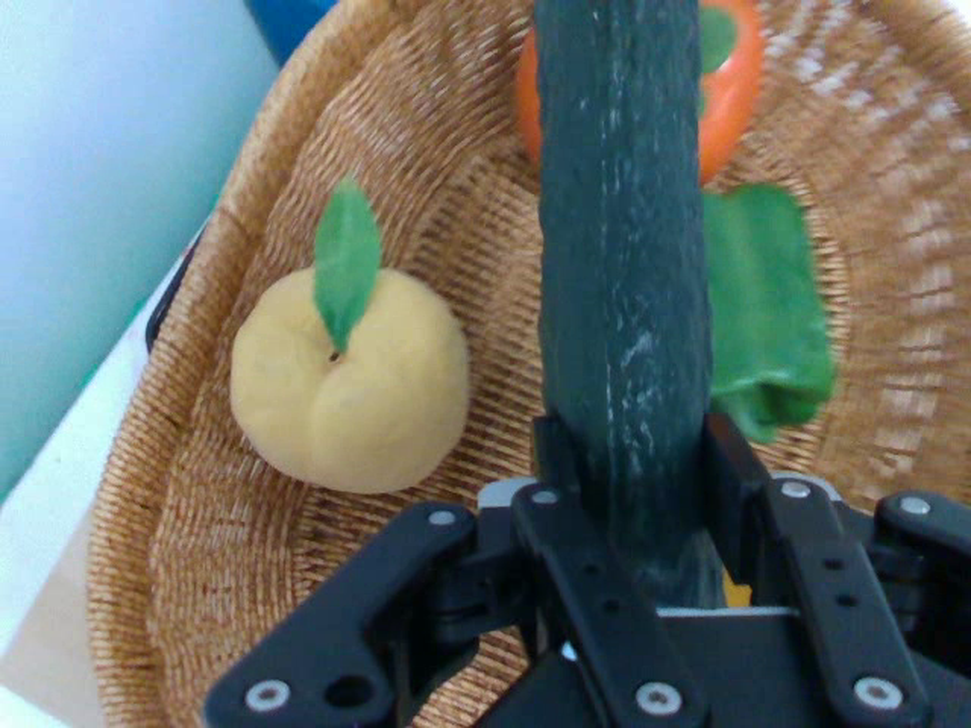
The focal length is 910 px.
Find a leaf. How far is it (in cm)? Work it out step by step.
Position in the image: (348, 261)
Edges: (347, 179), (347, 349)
Span in the image = 349 - 179 = 170 px
Actual span ≈ 5.4 cm
Depth = focal length * actual span / span in the image = 910 * 5.4 / 170 = 28.9 cm
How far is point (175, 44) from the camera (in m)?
0.550
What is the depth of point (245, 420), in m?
0.293
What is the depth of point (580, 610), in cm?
10.1
